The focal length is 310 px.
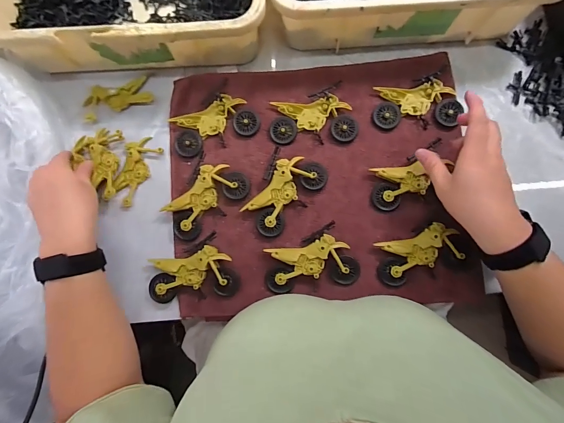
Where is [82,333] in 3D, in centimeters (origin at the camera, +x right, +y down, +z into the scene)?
(-21.6, 13.2, 33.6)

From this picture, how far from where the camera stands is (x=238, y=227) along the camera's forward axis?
0.420 metres

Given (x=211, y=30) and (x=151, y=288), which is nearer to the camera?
(x=211, y=30)

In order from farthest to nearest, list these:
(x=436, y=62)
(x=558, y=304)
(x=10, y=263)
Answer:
1. (x=436, y=62)
2. (x=10, y=263)
3. (x=558, y=304)

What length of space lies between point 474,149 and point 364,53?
22.9 centimetres

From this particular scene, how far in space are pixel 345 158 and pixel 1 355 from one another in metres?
0.505

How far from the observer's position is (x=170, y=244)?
42.3 centimetres

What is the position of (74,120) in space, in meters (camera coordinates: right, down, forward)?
(-0.298, -0.130, 0.444)

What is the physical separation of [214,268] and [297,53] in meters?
0.329

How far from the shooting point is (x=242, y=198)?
421 millimetres

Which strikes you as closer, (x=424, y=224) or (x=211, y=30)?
(x=211, y=30)

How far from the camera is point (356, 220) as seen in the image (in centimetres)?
41.8

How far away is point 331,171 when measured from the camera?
42.6cm

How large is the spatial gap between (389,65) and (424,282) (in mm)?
300

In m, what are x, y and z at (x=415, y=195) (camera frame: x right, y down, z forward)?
(0.179, -0.022, 0.417)

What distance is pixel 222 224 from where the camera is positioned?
420 mm

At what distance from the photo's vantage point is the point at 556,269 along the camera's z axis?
1.049 ft

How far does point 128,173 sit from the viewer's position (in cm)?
43.1

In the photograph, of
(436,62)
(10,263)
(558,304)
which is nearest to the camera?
(558,304)

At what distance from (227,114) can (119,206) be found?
19.7cm

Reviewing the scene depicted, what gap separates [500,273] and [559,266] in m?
0.052

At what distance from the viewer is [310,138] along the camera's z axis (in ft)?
1.415
